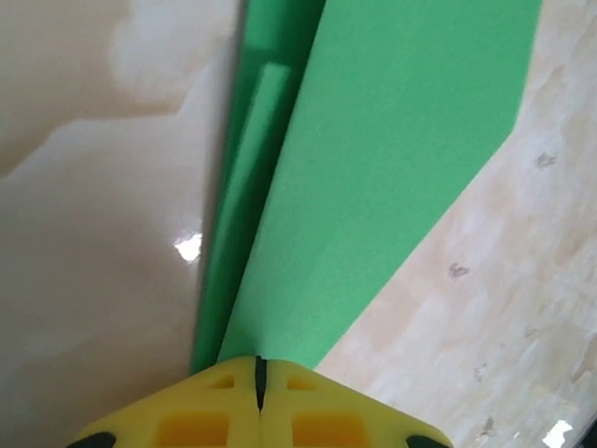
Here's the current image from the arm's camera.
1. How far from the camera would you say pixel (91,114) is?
Pixel (91,114) has a depth from the camera of 0.064 metres.
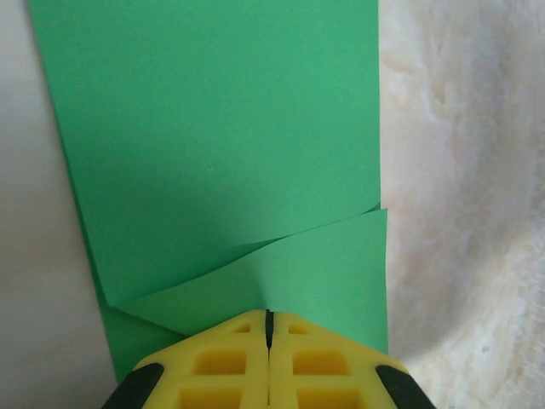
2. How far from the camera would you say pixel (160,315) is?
Pixel (160,315) has a depth from the camera of 0.076 metres.
